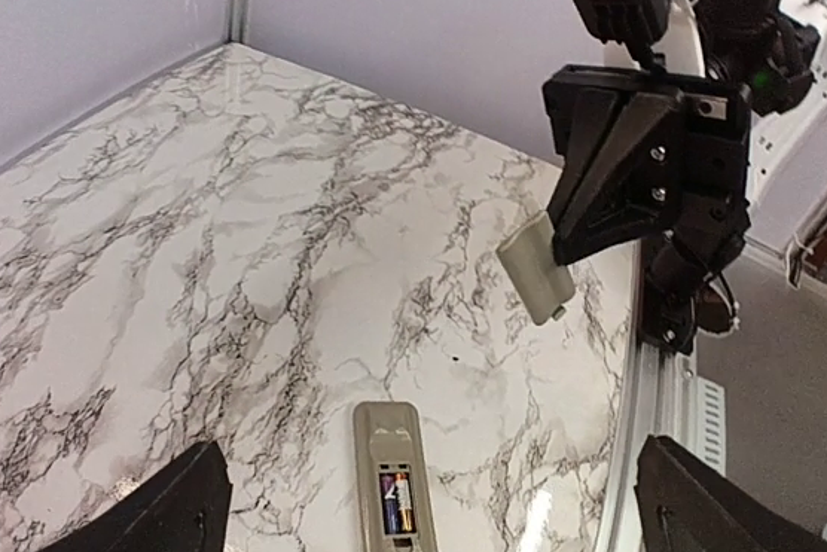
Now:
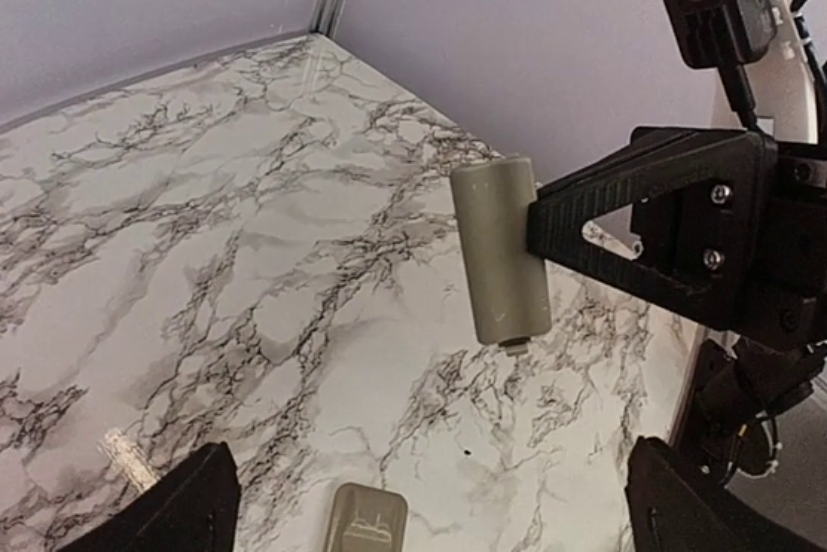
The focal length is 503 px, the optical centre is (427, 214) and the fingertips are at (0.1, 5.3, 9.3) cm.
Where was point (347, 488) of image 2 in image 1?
[361, 408]
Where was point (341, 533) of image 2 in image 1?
[367, 445]
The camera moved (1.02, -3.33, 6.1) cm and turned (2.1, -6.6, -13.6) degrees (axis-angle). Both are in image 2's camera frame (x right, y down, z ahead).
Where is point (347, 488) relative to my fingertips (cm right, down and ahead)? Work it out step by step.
In image 1: (361, 408)
Lens distortion: too large to triangulate
Depth by eye: about 29.0 cm
Right of the camera: about -5.2 cm
Down from the camera: about 17.7 cm
Offset = (right, down, depth) - fingertips = (-5.2, 17.7, 29.0) - (0.1, 5.3, 9.3) = (-5.3, 12.4, 19.7) cm
Would the fingertips close on that exact spot? no
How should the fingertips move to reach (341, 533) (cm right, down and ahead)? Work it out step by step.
In image 1: (367, 445)
Lens distortion: too large to triangulate
Depth by eye: about 26.4 cm
Right of the camera: about -5.3 cm
Down from the camera: about 19.6 cm
Offset = (right, down, depth) - fingertips = (-5.3, 19.6, 26.4) - (0.1, 5.3, 9.3) = (-5.4, 14.3, 17.1) cm
Would the fingertips close on that exact spot? no
